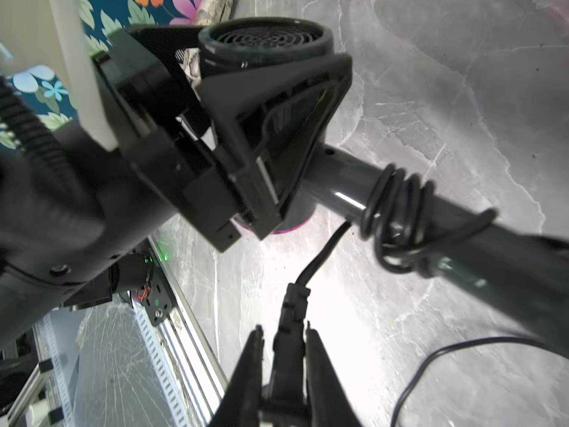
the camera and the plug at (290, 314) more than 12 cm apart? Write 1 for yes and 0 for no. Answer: 0
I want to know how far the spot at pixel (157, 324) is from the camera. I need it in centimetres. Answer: 43.9 cm
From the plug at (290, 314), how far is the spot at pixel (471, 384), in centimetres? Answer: 24.9 cm
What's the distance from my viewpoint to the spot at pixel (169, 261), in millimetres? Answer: 447 mm
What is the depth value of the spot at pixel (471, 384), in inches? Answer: 9.3 in
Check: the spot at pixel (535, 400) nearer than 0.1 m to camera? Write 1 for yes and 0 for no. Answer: 0
